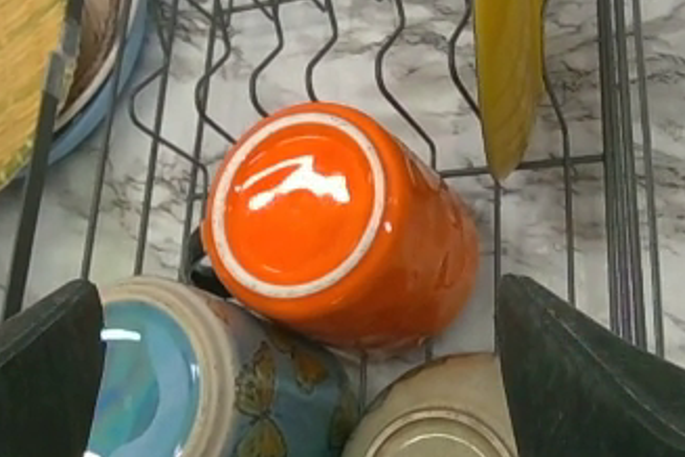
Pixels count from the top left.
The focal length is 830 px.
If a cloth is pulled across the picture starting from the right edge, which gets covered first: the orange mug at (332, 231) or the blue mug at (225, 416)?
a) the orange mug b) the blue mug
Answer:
a)
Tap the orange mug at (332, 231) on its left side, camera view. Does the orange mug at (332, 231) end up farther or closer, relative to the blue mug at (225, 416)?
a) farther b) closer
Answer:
a)
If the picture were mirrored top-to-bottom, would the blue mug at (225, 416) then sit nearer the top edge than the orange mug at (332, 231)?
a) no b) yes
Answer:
b)
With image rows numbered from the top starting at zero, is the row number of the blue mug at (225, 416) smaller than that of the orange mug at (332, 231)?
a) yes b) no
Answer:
b)
